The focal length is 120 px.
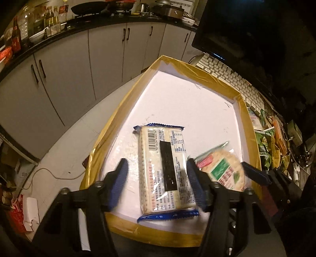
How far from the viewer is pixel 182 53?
1.303 meters

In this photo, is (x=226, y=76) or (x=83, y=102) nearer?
(x=226, y=76)

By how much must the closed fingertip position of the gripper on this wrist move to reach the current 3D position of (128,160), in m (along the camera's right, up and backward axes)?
(-0.033, 0.000, -0.006)

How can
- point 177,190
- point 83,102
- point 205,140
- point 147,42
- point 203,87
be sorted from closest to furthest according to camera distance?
point 177,190 < point 205,140 < point 203,87 < point 83,102 < point 147,42

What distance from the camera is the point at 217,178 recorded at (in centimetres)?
12.5

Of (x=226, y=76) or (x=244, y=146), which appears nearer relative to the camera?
(x=244, y=146)

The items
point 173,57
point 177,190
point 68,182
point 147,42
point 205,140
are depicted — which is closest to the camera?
point 177,190

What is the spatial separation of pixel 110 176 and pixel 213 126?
0.189 metres

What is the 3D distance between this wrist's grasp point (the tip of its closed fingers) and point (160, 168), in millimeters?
12

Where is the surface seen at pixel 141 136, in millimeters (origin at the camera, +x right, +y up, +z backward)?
(-17, -7, -139)

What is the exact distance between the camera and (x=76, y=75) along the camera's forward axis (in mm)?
630

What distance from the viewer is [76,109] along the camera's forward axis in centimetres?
80.7

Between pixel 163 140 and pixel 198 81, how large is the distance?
0.198 metres

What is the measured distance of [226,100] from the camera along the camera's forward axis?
27.0cm

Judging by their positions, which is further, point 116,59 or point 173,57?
point 173,57

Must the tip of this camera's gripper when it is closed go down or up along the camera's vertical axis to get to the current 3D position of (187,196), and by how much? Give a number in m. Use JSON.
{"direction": "down", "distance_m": 0.033}

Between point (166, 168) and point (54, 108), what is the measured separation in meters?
0.862

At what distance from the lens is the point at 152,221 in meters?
0.102

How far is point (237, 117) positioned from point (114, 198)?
0.932 feet

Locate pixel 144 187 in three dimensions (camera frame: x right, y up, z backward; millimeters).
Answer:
(-12, -55, -108)

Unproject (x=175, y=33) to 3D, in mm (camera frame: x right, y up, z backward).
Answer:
(229, 1186, -1120)

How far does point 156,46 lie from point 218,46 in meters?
1.254

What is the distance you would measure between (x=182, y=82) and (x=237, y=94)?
0.148 metres

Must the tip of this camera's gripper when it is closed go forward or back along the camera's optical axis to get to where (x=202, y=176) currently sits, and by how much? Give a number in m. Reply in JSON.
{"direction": "back", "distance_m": 0.046}

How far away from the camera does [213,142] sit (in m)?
0.185

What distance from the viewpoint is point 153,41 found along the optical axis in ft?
3.788

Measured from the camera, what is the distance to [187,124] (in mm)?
191
